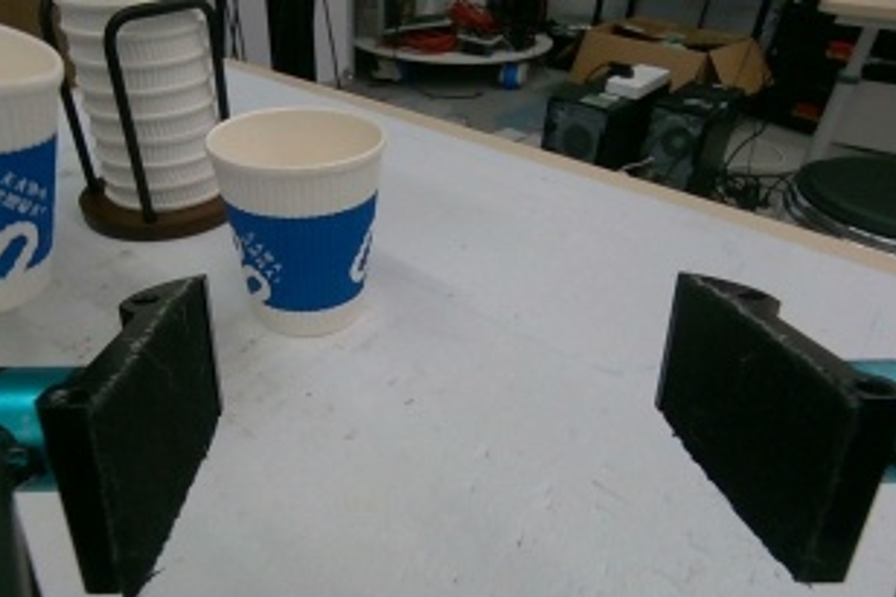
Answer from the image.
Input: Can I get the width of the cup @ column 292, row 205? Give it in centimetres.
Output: I'd say 6.2 centimetres.
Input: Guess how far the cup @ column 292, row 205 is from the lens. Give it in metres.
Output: I'd say 0.262 metres.
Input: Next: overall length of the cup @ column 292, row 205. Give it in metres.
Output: That's around 0.110 metres.
